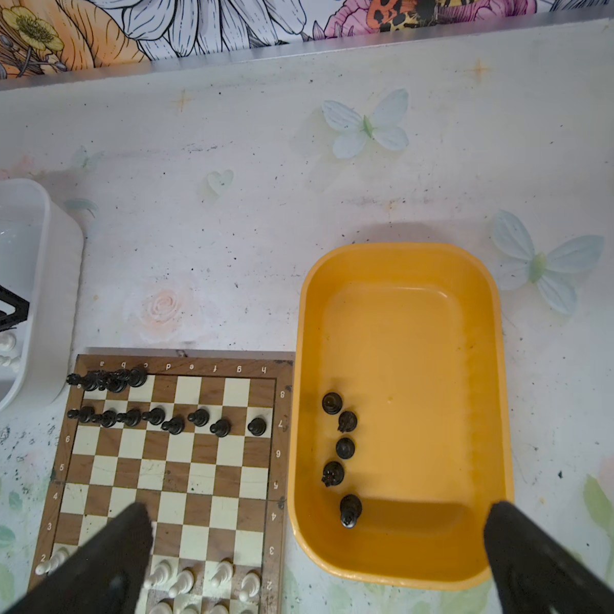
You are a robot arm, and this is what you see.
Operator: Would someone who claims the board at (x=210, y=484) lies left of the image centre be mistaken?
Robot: No
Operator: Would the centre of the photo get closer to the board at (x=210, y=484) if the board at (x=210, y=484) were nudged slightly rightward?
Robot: Yes
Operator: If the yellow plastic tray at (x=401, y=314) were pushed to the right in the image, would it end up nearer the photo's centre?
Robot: No
